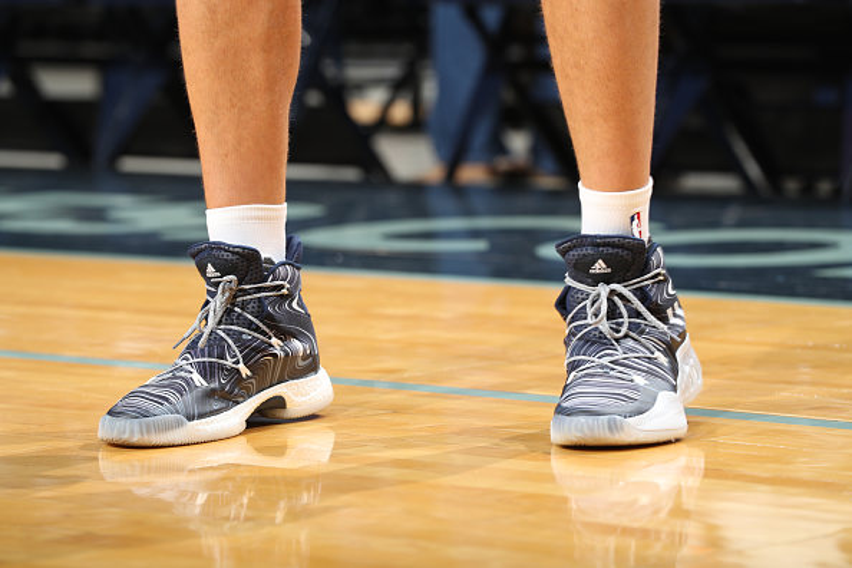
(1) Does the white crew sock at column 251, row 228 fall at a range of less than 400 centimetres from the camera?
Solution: Yes
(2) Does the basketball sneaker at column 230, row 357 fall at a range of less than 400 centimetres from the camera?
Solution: Yes
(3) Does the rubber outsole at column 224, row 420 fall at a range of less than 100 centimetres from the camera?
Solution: No
